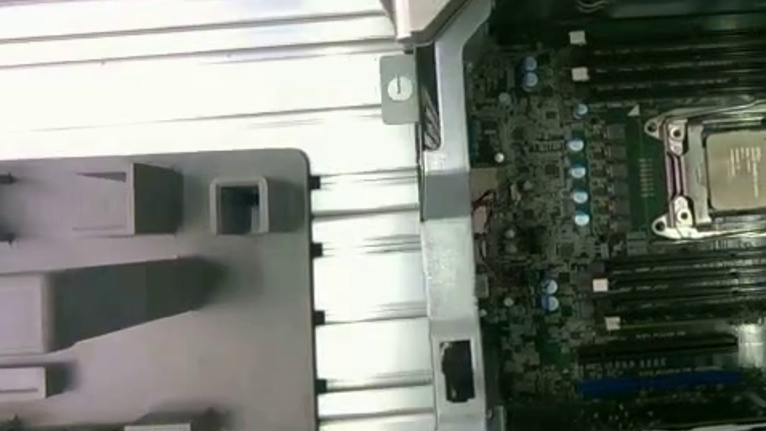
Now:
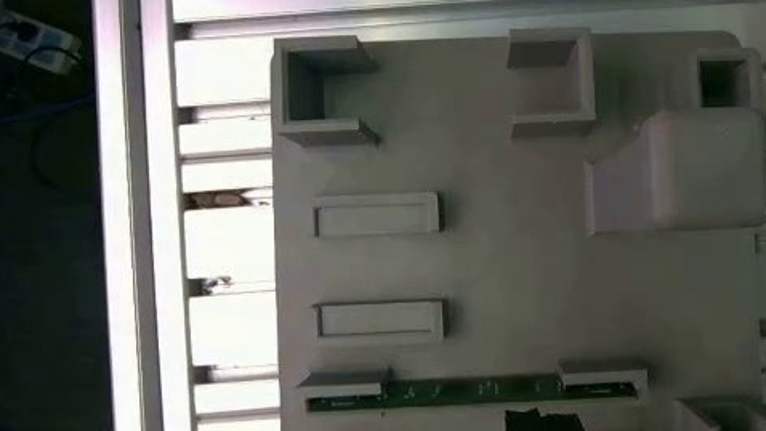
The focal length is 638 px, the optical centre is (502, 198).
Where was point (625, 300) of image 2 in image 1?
[201, 365]
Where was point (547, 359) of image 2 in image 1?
[138, 411]
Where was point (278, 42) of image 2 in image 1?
out of view
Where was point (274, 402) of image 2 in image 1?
out of view
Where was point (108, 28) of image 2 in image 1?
out of view
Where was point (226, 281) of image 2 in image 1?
out of view
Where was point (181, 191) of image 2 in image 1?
out of view
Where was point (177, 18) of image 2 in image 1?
out of view
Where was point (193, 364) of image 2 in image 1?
out of view
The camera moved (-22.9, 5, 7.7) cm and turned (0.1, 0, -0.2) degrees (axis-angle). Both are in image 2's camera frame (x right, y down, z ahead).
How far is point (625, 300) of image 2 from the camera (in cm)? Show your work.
Match in image 1: (201, 365)
Lens distortion: small
With the camera's turn undone = (201, 365) rotated by (-0.1, 0, 0.2) degrees = (200, 365)
Shift in x = 200 - 625 = -425 px
Pixels from centre = 200 - 502 = -302 px
Depth = (focal length * move right - pixels from centre * move ahead) / shift = (638 * (-22.9) - (-302) * 7.7) / (-425) = (-14610.2 - (-2325.4)) / (-425) = -12284.8 / (-425) = 28.9 cm
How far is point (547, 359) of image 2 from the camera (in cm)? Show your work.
Match in image 1: (138, 411)
Lens distortion: small
With the camera's turn undone = (138, 411) rotated by (-0.1, 0, 0.2) degrees = (137, 411)
Shift in x = 137 - 547 = -410 px
Pixels from centre = 137 - 502 = -365 px
Depth = (focal length * move right - pixels from centre * move ahead) / shift = (638 * (-22.9) - (-365) * 7.7) / (-410) = (-14610.2 - (-2810.5)) / (-410) = -11799.7 / (-410) = 28.8 cm
